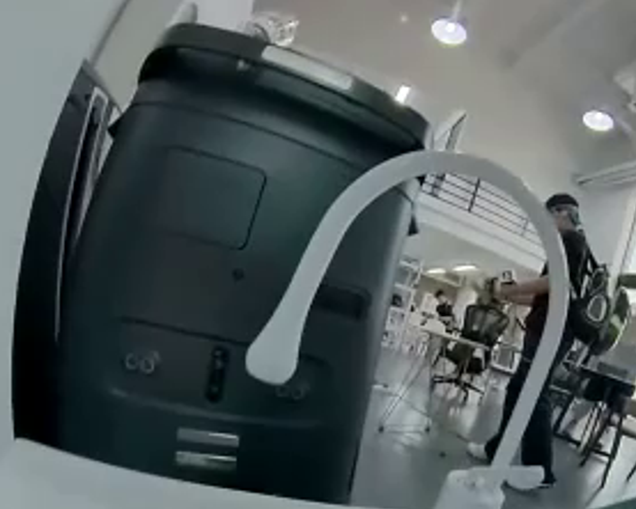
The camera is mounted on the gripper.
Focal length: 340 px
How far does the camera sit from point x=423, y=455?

167 cm.

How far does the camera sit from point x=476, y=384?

305 cm.

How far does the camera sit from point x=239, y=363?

54 cm.

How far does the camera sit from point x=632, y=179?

457 cm.

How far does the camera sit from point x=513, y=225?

589 cm.

